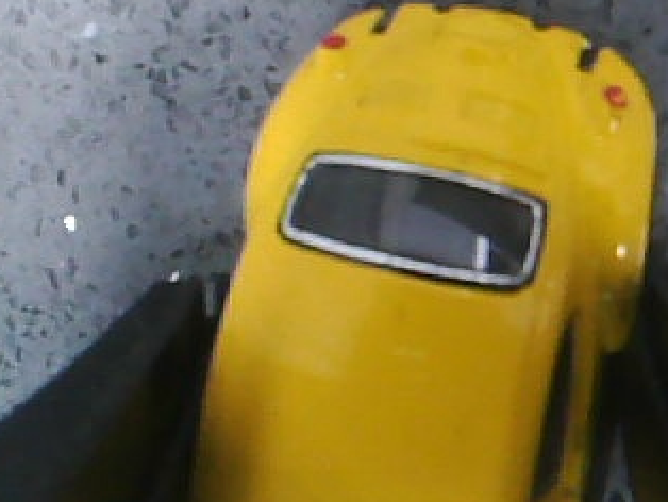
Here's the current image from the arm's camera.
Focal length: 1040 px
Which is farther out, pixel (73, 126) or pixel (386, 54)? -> pixel (73, 126)
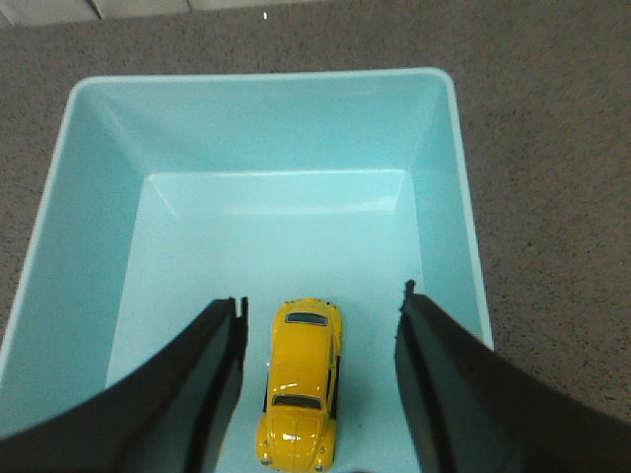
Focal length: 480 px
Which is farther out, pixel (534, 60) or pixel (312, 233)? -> pixel (534, 60)
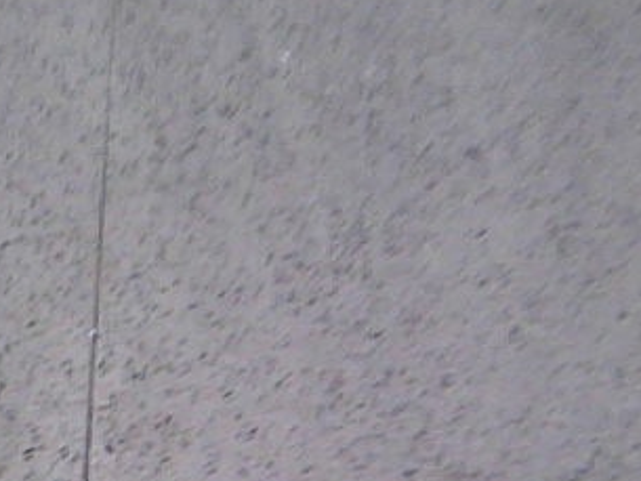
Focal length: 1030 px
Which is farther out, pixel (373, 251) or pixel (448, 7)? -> pixel (448, 7)
